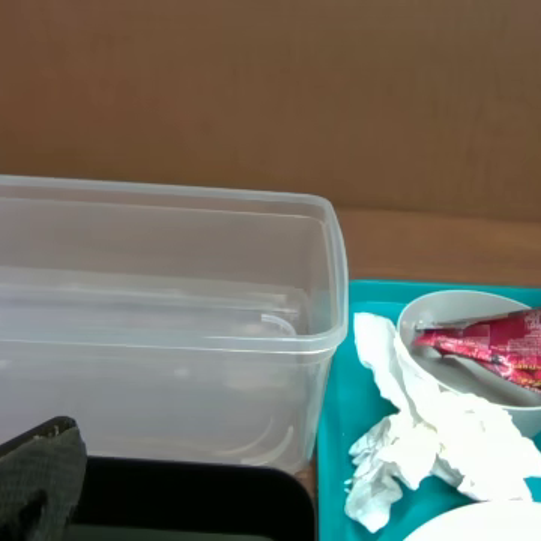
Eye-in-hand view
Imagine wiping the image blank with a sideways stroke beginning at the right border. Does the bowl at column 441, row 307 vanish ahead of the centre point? yes
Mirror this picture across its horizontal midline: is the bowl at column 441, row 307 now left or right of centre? right
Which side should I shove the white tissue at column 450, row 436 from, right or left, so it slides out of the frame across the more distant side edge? right
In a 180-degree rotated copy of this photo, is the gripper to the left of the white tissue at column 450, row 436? no
